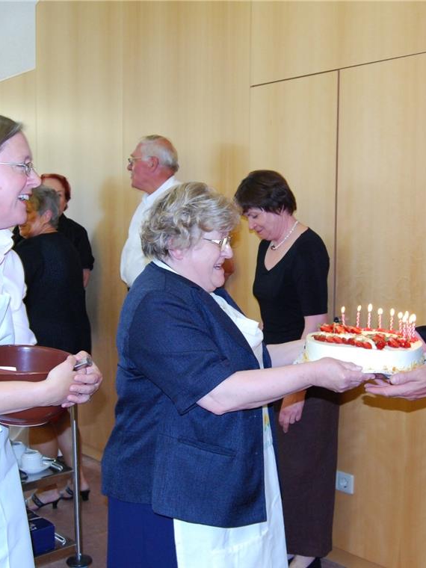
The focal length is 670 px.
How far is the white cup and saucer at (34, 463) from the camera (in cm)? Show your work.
Opposite edges: (20, 454), (48, 468)
True span ~ 14.6 cm
Span in the image = sqrt((48 - 20)**2 + (468 - 454)**2) = 31 px
Depth = focal length * true span / span in the image = 670 * 14.6 / 31 = 315.5 cm
